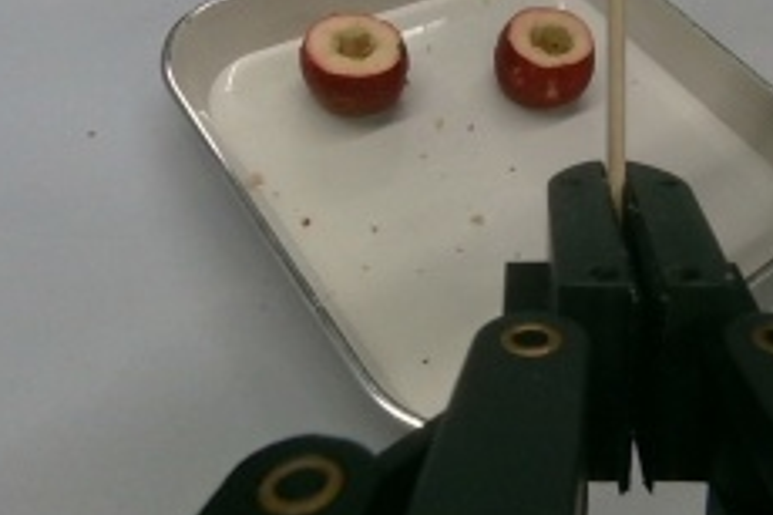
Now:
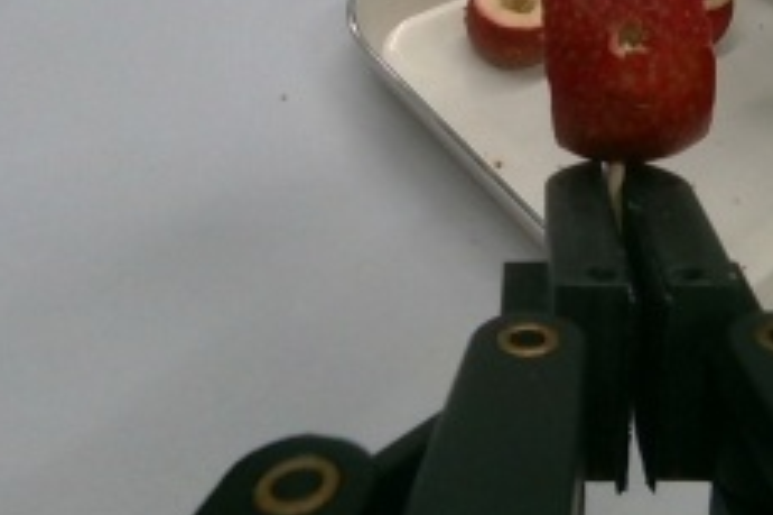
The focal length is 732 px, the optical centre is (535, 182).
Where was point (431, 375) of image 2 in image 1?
[181, 457]
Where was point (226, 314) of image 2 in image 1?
out of view
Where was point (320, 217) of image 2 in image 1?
[101, 272]
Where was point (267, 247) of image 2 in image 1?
[32, 304]
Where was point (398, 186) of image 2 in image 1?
[196, 240]
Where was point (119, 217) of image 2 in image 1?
out of view
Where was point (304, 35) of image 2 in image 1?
[133, 68]
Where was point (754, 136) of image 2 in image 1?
hidden
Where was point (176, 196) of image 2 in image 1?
out of view
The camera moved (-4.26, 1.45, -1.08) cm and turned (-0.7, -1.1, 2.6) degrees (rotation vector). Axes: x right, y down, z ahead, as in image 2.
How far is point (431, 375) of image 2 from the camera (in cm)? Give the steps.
Same point in image 1: (181, 457)
Lens distortion: small
Without the rotation = (181, 457) rotated by (0.7, 1.1, -2.6) degrees = (212, 460)
Disparity in x = 212 - 431 = -219 px
Pixels from centre = 212 - 535 = -323 px
Depth = (focal length * move right - pixels from centre * move ahead) / disparity = (732 * (-4.26) - (-323) * (-1.08)) / (-219) = (-3118.32 - 348.84) / (-219) = -3467.16 / (-219) = 15.8 cm
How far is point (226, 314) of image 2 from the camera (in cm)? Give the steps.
Same point in image 1: out of view, so can't triangulate
Depth ~ 16.0 cm
